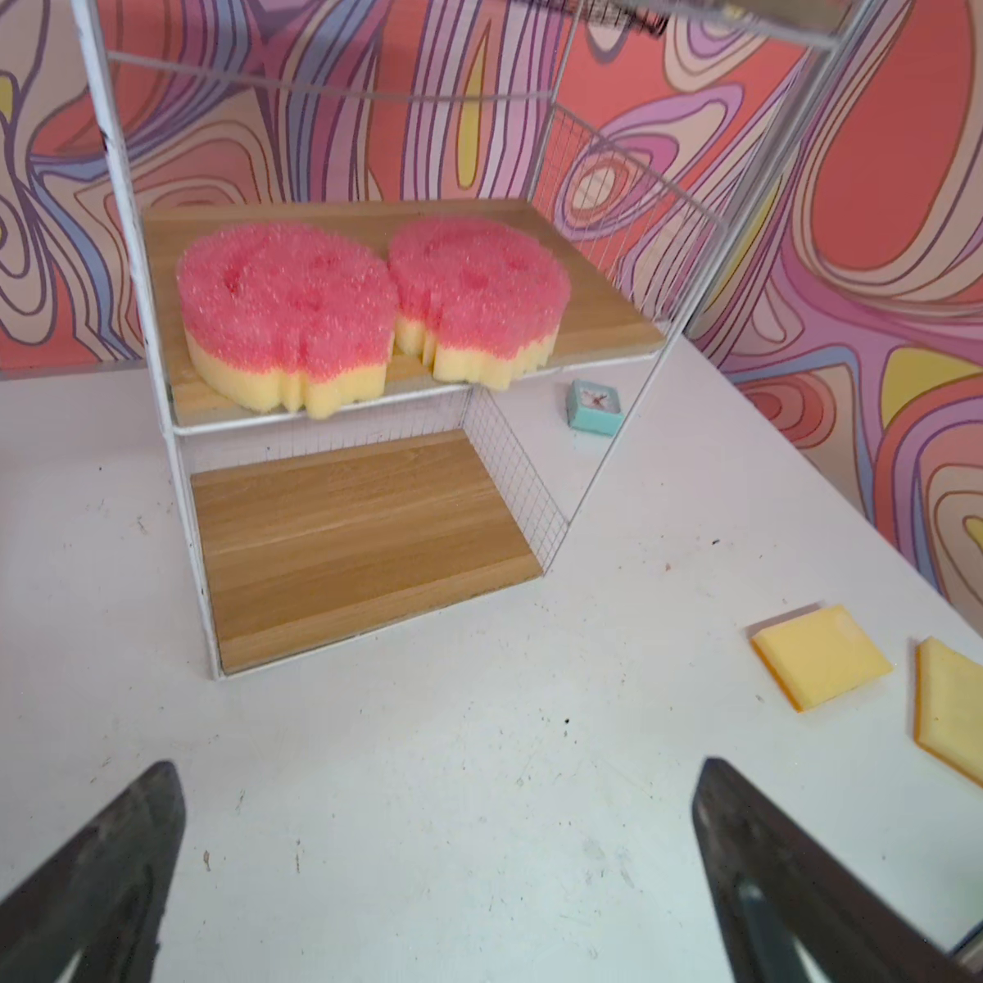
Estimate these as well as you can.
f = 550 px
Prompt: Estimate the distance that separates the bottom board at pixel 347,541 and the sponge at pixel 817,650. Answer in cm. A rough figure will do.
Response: 45

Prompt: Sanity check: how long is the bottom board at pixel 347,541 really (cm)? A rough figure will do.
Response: 28

